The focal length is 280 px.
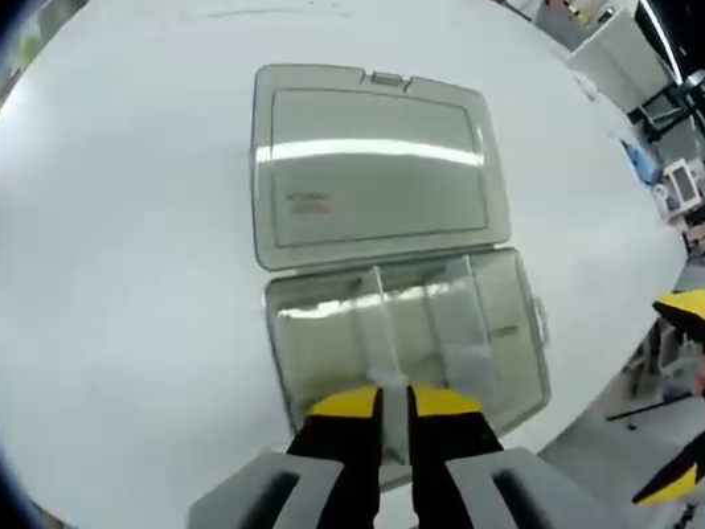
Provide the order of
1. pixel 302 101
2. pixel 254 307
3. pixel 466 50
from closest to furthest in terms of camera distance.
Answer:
1. pixel 302 101
2. pixel 254 307
3. pixel 466 50

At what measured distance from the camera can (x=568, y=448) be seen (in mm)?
178

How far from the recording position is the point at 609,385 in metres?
0.226

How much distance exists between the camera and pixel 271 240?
13.5 centimetres

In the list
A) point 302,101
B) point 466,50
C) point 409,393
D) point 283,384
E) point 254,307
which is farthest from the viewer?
point 466,50

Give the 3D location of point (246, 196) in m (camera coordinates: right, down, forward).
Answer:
(-0.075, -0.047, 0.184)

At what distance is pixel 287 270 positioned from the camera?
135mm

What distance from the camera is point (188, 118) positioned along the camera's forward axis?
187mm

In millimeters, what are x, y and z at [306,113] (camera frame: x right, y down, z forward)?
(-29, -86, 144)

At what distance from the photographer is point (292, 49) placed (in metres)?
0.237

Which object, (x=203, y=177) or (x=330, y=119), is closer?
(x=330, y=119)

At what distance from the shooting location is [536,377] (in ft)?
0.493

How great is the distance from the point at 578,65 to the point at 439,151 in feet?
3.446

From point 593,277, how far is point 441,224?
0.886 ft

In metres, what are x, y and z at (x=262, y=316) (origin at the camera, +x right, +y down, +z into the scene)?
(-0.056, 0.032, 0.165)

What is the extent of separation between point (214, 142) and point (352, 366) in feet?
0.637

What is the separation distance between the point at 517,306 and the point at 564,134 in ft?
1.323

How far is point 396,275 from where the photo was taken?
183 mm

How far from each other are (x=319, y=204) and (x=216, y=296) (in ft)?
0.284

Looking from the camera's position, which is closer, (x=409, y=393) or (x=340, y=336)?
(x=409, y=393)

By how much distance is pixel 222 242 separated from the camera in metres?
0.171

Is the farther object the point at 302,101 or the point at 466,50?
the point at 466,50

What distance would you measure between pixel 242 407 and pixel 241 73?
0.923ft
